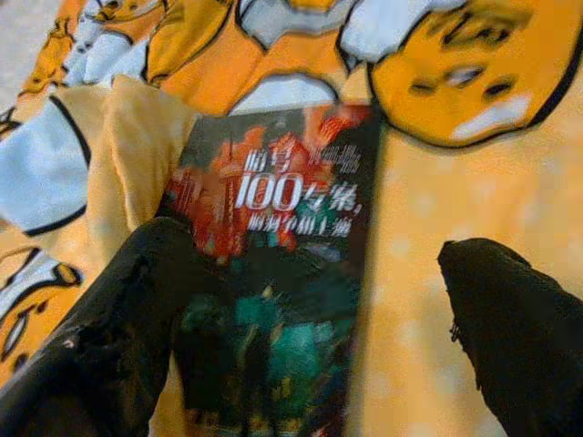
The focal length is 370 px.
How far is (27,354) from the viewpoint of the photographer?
254 mm

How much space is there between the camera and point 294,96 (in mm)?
276

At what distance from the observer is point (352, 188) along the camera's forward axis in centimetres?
21.5

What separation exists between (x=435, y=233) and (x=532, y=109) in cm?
8.1

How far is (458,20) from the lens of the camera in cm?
23.5

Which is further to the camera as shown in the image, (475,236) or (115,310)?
(475,236)

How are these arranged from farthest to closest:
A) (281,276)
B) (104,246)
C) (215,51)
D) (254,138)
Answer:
(215,51) → (254,138) → (281,276) → (104,246)

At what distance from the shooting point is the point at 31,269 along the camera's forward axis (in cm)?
29.4

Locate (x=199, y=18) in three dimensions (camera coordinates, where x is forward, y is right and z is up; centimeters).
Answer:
(38.9, -9.7, 21.0)

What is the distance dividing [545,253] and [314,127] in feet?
0.475

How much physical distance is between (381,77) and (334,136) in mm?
54

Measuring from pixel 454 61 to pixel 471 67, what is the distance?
0.040 ft

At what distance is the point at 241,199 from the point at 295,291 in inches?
2.81

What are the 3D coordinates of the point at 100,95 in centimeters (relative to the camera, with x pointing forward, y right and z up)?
(31.7, -16.3, 10.5)

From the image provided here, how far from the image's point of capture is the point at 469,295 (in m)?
0.089

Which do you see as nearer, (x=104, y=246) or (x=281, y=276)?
(x=104, y=246)

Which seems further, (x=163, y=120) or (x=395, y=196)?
(x=163, y=120)

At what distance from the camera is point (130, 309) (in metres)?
0.066

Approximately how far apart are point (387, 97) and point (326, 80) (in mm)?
54

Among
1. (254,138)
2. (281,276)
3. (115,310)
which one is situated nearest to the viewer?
(115,310)

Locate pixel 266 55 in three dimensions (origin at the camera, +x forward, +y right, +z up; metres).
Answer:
(0.320, -0.021, 0.140)

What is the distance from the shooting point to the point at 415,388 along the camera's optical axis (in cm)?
16.3

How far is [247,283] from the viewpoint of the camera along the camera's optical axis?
0.210 meters
